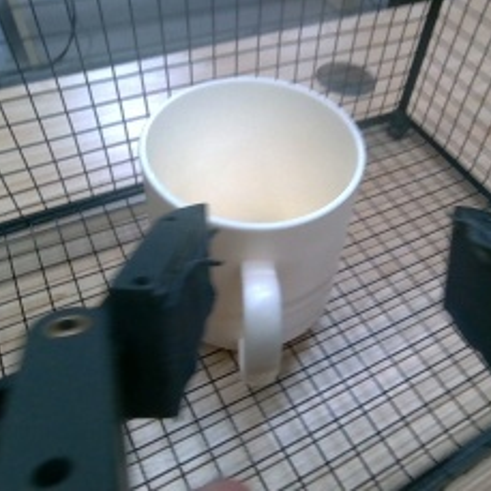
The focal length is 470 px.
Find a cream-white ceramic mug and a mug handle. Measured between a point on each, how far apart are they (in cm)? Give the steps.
Cream-white ceramic mug: at (254, 146), depth ≈ 20.8 cm
Mug handle: at (262, 303), depth ≈ 14.1 cm
Offset across the image ≈ 6.0 cm
Depth offset = 20.8 − 14.1 = 6.7 cm
Distance = √(offset across the image² + depth offset²) = √(6.0² + 6.7²) = 9.0 cm
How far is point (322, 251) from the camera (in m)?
0.165
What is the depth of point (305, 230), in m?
0.148
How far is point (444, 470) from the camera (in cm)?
18.8
